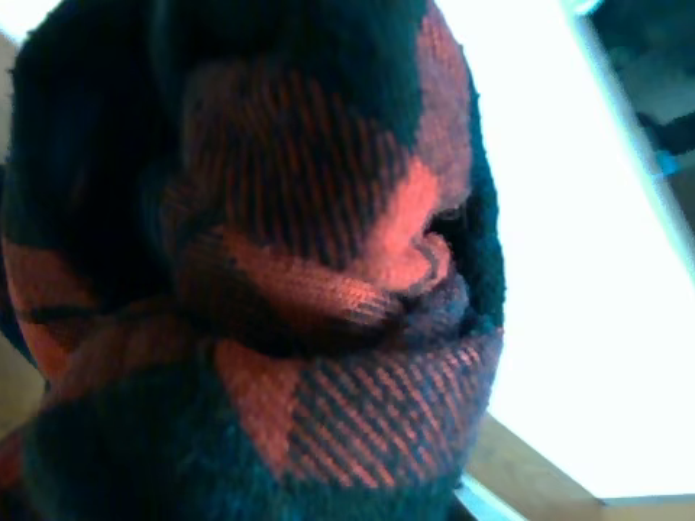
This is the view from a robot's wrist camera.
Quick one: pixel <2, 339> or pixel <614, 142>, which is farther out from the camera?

pixel <614, 142>

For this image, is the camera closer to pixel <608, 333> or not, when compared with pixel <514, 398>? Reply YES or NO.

YES

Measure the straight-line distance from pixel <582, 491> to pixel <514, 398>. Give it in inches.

20.8 inches

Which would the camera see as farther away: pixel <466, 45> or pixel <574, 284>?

pixel <574, 284>

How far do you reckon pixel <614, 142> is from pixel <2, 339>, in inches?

21.2 inches

